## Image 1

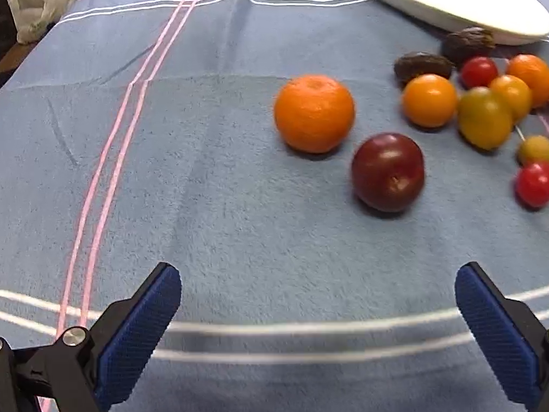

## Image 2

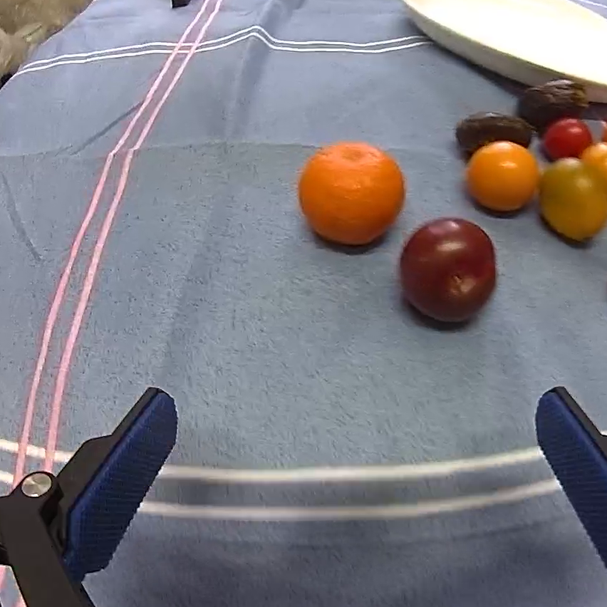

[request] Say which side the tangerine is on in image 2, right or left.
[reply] Right.
